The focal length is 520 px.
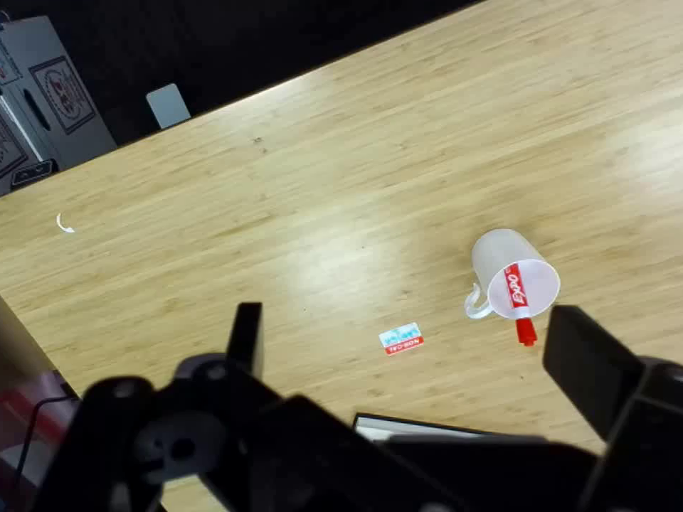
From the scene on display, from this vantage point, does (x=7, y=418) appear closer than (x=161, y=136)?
No

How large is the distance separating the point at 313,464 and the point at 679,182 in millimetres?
644

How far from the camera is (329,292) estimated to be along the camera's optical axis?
2.145ft

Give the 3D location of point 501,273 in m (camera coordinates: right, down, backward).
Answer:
(0.171, 0.019, -0.570)

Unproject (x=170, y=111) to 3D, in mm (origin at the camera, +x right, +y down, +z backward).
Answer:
(-429, -363, -1287)

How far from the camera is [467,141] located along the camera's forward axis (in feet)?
1.853

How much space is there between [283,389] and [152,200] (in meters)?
0.320

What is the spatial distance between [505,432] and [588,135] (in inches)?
17.39

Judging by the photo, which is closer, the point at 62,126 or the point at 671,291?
the point at 671,291

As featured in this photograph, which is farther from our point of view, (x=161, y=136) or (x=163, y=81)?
(x=163, y=81)

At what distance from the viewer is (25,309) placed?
65.6 centimetres

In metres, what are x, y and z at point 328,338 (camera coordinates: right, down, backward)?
(-0.018, 0.110, -0.690)

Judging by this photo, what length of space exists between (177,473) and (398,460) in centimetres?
5.7

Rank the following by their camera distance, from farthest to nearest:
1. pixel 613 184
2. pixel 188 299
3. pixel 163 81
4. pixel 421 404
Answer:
1. pixel 163 81
2. pixel 421 404
3. pixel 188 299
4. pixel 613 184

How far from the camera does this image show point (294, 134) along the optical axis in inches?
21.90

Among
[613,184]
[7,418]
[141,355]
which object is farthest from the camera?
[7,418]

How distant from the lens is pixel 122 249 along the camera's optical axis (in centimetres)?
61.7

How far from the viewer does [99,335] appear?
67.6cm

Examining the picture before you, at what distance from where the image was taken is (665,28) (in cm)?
51.9

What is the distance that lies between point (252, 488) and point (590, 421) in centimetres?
9.1

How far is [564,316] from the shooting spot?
15.4 centimetres

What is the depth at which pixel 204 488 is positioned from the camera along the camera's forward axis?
2.723 ft

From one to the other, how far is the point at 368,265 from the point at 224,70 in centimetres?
87.5
